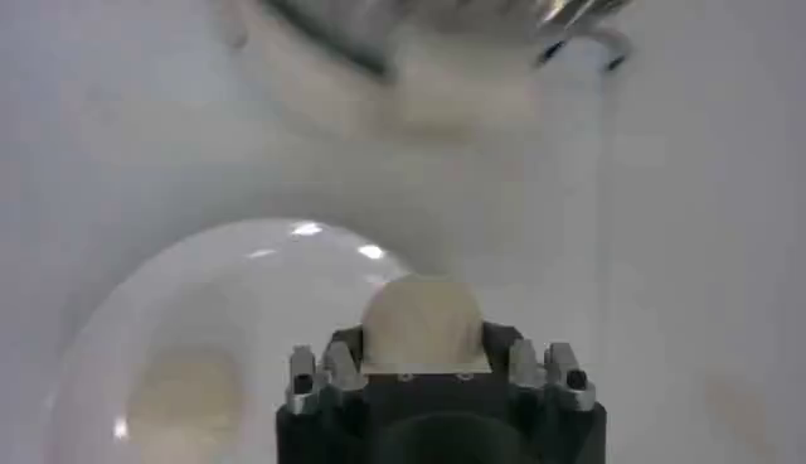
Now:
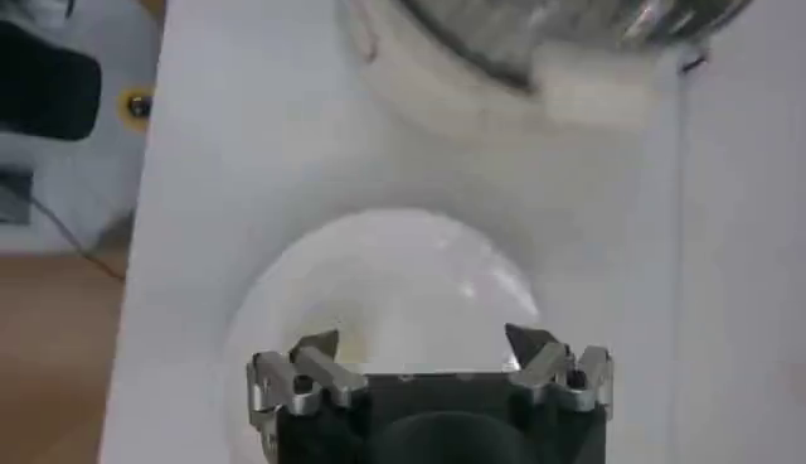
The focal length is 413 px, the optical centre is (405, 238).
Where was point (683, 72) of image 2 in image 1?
[604, 67]
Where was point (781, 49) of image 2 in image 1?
[698, 48]
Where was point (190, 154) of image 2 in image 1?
[20, 154]
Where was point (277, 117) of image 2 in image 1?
[138, 111]
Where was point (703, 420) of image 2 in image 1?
[624, 427]
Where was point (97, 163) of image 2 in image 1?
out of view
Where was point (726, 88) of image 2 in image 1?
[647, 85]
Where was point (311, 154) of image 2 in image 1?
[181, 154]
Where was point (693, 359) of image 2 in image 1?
[615, 365]
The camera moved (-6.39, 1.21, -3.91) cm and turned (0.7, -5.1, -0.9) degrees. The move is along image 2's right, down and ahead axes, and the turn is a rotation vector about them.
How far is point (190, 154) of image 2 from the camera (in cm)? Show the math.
In image 1: (20, 154)
Lens distortion: small
Corrected for the turn = (20, 154) rotated by (-0.7, 5.1, 0.9) degrees = (86, 160)
Parallax in x = 86 - 190 = -104 px
Pixels from centre = 86 - 405 = -319 px
Depth = (focal length * move right - pixels from centre * move ahead) / parallax = (413 * (-6.39) - (-319) * (-3.91)) / (-104) = (-2639.07 - 1247.29) / (-104) = -3886.36 / (-104) = 37.4 cm
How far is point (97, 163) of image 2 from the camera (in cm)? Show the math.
In image 1: out of view, so can't triangulate
Depth by eye ~ 79.4 cm
